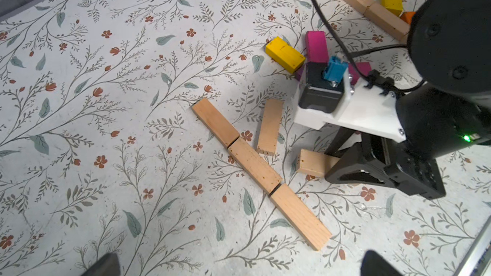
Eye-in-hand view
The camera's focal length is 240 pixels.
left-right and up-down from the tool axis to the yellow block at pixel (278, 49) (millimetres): right: 63 / up: 15
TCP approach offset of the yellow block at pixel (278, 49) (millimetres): 325
